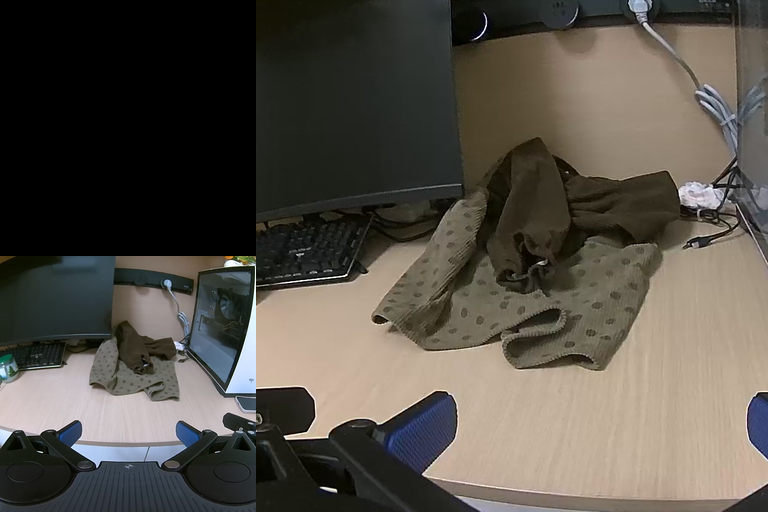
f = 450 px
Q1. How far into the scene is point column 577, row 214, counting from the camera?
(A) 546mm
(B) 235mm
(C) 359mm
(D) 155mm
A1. (A) 546mm

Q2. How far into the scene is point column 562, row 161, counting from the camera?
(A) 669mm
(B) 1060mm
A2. (A) 669mm

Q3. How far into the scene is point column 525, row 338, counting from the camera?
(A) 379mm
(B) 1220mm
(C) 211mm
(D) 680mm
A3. (A) 379mm

